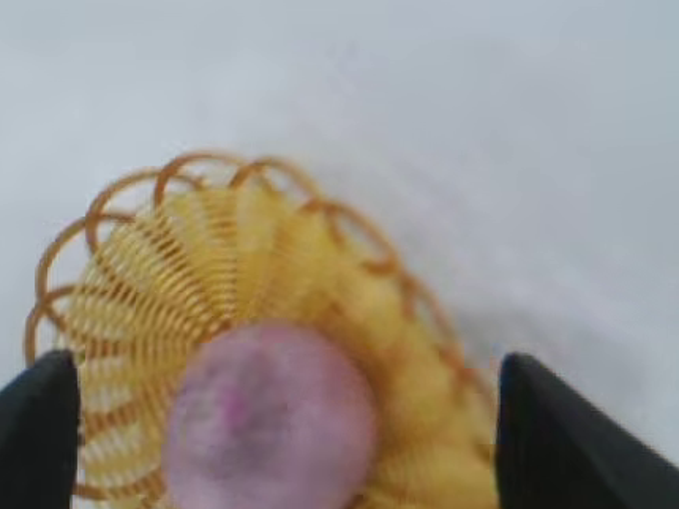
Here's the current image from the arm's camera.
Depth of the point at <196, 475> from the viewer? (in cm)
22.0 cm
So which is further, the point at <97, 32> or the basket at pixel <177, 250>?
the point at <97, 32>
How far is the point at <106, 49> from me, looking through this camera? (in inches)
12.6 in
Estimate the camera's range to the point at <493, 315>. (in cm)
26.8 cm
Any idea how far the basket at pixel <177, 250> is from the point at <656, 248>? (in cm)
15.2 cm
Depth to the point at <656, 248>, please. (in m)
0.263 m
